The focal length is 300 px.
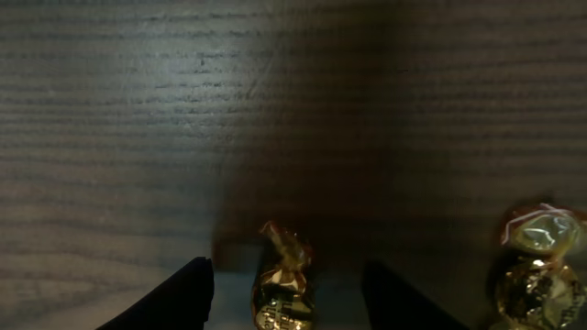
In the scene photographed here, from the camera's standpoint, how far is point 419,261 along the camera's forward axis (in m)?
0.101

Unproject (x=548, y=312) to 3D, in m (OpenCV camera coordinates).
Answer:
(0.078, 0.044, 0.090)

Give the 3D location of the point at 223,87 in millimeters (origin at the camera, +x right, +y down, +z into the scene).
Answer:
(-20, -24, 89)

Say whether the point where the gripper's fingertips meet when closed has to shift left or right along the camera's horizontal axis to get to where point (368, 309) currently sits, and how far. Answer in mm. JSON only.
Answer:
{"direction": "right", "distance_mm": 25}

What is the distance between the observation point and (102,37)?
86mm

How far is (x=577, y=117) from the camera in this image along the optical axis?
88 mm

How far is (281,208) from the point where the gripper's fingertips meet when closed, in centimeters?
1.8

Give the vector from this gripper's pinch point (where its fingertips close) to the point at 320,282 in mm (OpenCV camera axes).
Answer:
(10, 10, 5)

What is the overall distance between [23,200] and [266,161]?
3.25 inches

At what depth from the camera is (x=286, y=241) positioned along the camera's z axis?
0.313ft

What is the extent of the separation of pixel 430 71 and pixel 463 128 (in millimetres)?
20

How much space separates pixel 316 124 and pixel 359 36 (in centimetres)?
2.7

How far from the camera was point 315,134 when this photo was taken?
0.301ft

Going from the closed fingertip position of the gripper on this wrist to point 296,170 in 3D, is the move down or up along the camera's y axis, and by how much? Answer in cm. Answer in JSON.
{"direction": "up", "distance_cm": 3.0}

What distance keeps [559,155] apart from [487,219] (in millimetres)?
28

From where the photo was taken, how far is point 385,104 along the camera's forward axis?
89 millimetres

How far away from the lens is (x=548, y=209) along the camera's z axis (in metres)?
0.092

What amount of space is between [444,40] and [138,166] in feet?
0.325

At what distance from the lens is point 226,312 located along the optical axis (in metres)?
0.109

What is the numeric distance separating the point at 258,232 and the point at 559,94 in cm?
10.0

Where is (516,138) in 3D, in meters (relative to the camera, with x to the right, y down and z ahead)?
(0.068, -0.009, 0.090)

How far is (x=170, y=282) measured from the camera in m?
0.076
